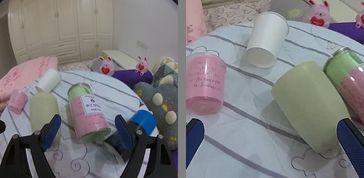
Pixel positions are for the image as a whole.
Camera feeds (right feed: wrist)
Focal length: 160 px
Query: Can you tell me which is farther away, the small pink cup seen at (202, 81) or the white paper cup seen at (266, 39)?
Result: the white paper cup
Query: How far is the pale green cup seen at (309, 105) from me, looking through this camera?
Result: 169 mm
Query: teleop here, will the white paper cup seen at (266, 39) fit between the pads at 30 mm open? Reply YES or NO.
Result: NO
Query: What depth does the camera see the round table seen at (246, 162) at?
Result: 175 mm
